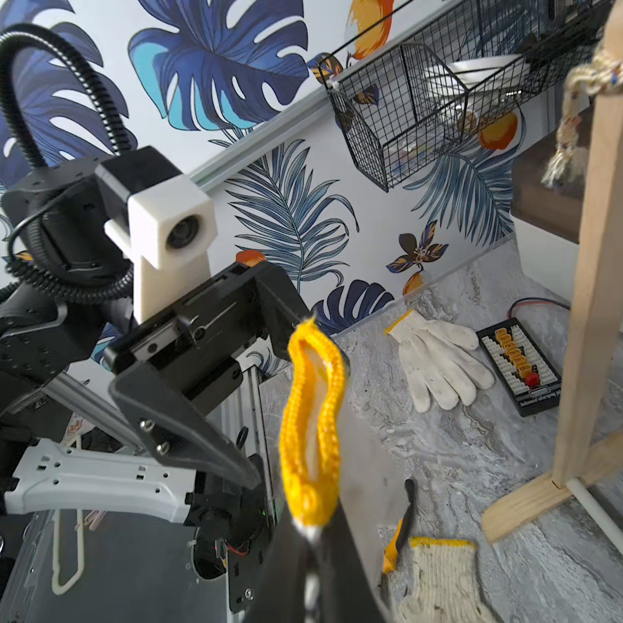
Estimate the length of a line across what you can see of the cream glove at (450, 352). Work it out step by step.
True size ≈ 13.0 cm
Edge pixels: (404, 371), (478, 342)
Size in pixels = sqrt((478 - 404)^2 + (371 - 342)^2) = 79 px
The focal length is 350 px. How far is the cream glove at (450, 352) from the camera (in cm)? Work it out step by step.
Depth = focal length * true size / size in pixels = 350 * 13.0 / 79 = 57.6 cm
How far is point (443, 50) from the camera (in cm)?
51.4
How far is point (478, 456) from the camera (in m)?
0.472
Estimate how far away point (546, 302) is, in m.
0.576
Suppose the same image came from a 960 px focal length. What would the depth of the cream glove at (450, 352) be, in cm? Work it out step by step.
Depth = focal length * true size / size in pixels = 960 * 13.0 / 79 = 158.0 cm
